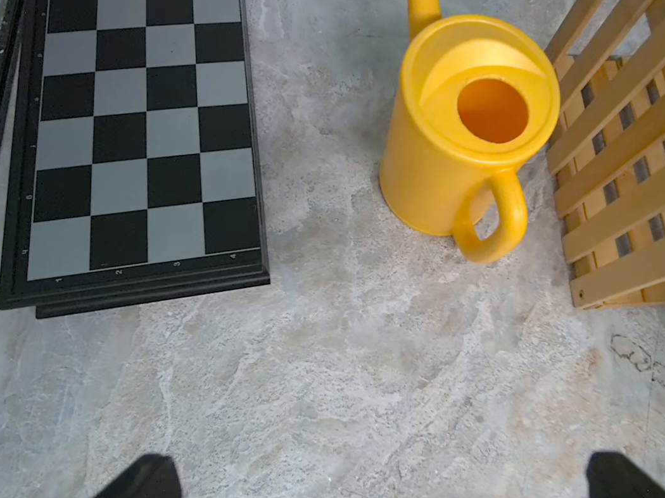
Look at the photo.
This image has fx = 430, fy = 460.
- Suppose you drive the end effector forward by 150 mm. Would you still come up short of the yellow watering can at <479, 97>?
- Yes
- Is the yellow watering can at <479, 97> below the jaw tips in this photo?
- No.
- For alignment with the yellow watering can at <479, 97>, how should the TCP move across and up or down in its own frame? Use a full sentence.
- Centering the claw on the yellow watering can at <479, 97> means moving it 59 mm right and 40 mm up.
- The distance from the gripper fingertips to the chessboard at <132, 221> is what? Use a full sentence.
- The gap between the jaw tips and the chessboard at <132, 221> is about 256 mm.
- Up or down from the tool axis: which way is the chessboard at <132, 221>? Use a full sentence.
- For pointing at the chessboard at <132, 221>, the required vertical shift in the gripper frame is down.
